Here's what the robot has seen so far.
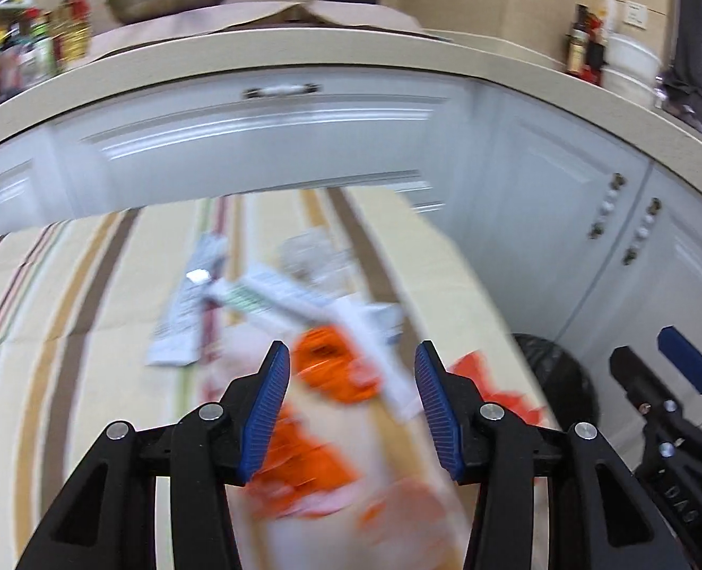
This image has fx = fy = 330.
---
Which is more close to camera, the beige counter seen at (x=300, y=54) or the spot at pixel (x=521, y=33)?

The beige counter seen at (x=300, y=54).

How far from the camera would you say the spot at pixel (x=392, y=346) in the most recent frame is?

24.4cm.

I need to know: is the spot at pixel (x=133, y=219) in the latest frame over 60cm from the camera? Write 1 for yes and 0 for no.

0

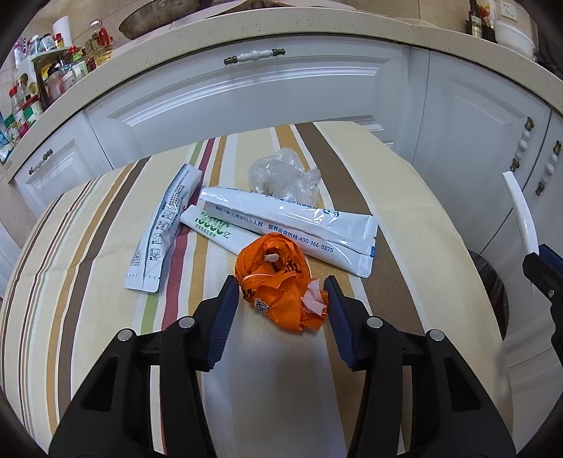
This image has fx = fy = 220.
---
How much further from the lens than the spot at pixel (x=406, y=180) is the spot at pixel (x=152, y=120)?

16.1cm.

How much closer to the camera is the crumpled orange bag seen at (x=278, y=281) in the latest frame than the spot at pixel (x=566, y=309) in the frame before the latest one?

41.8cm.

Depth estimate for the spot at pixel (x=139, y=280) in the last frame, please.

13.9cm.

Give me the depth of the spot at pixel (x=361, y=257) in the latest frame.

13.4cm.

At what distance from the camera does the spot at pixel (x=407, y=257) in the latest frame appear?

13.8cm.

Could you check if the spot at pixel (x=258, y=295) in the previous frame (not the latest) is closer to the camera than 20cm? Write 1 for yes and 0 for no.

0

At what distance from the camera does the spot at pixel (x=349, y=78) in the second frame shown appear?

40.1cm.

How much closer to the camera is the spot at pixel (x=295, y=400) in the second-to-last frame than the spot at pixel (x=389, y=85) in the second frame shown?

22.0cm.

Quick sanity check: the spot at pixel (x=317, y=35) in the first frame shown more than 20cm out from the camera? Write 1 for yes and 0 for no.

1

